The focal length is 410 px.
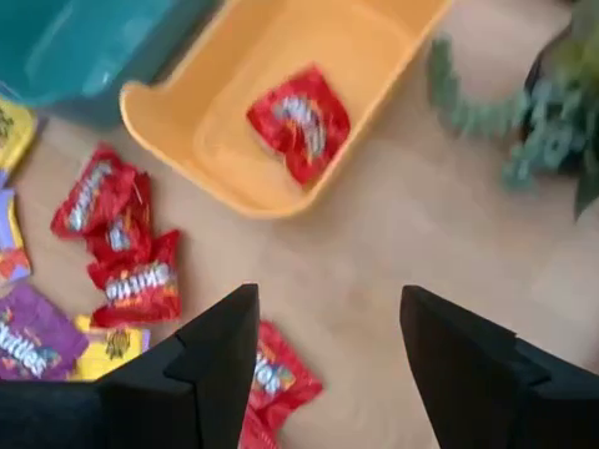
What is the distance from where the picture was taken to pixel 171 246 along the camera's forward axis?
0.993ft

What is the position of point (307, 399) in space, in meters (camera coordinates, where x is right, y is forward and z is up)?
(0.006, 0.275, -0.120)

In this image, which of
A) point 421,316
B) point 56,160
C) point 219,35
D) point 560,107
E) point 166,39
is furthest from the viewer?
point 56,160

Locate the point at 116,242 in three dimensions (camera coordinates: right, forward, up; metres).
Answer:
(-0.139, 0.303, -0.014)

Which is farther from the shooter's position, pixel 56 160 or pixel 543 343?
pixel 56 160

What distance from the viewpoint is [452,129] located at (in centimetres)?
29.9

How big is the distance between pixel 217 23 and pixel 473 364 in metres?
0.284

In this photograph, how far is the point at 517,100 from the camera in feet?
0.805

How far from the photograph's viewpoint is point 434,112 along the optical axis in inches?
11.95

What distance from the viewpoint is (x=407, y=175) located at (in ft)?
0.980

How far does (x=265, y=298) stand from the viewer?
0.297m

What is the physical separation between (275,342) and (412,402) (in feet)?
0.331

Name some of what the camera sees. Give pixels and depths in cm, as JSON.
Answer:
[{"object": "orange bin", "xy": [266, 75], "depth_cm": 32.3}]

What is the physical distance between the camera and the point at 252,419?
0.890 ft

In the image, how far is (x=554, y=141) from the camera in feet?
0.749

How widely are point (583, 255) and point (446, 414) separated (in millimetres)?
250

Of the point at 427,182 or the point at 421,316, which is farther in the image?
the point at 427,182

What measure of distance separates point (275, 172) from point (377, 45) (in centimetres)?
12.6
